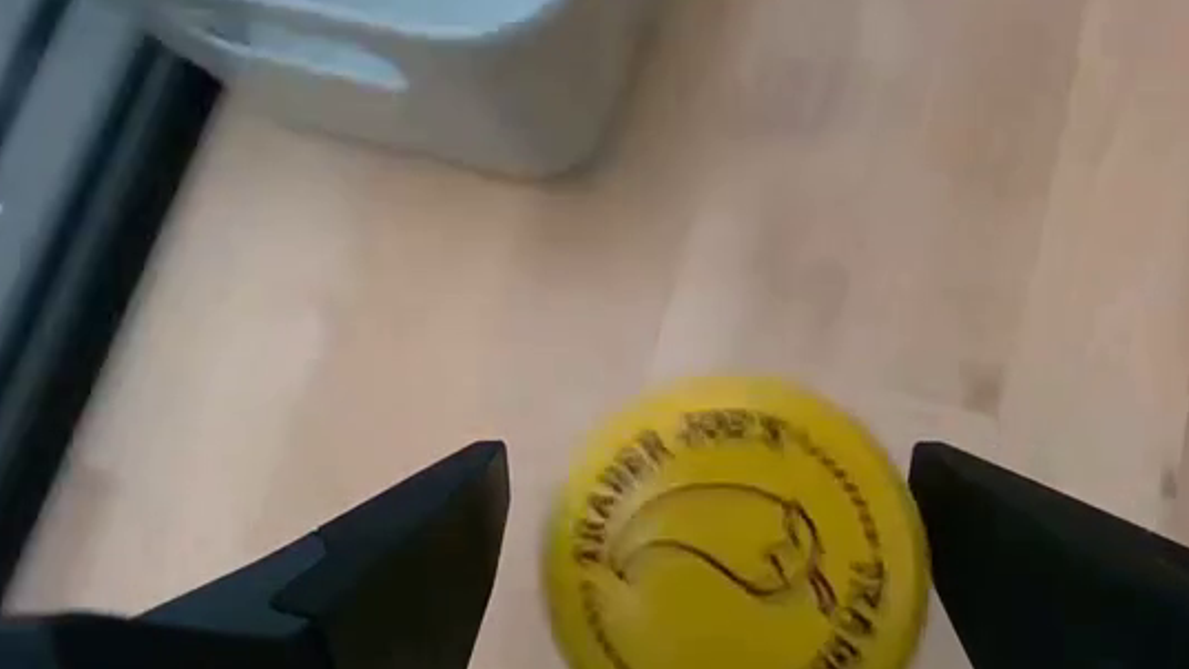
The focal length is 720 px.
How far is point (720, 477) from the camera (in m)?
0.089
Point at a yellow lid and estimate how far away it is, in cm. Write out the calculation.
Position in the image: (733, 561)
Endpoints: (543, 562), (928, 562)
Size in the image = 928 - 543 = 385 px
True size: about 4.9 cm
Distance from the camera = focal length * true size / size in the image = 720 * 4.9 / 385 = 9.2 cm
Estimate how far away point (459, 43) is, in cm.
13.9
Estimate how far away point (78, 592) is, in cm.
20.3
